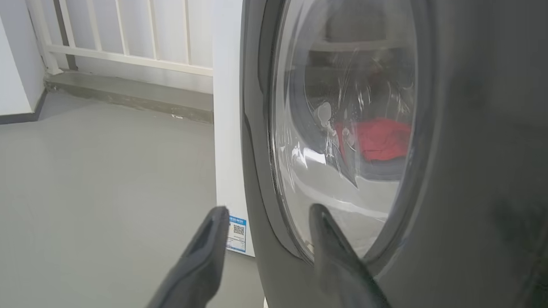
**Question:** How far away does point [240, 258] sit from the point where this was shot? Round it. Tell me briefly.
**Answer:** About 0.65 m.

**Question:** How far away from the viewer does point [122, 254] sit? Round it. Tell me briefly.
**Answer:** Around 0.60 m.

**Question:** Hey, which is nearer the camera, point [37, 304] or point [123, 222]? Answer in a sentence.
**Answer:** It looks like point [37, 304] is nearer.

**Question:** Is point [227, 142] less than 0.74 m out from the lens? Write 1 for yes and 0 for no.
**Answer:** 1

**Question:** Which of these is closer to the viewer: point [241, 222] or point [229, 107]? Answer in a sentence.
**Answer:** Pretty sure it's point [229, 107].

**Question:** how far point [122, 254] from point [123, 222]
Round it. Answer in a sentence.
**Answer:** The distance is about 0.11 m.

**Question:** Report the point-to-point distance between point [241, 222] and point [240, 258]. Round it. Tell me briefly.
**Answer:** Roughly 0.12 m in a straight line.

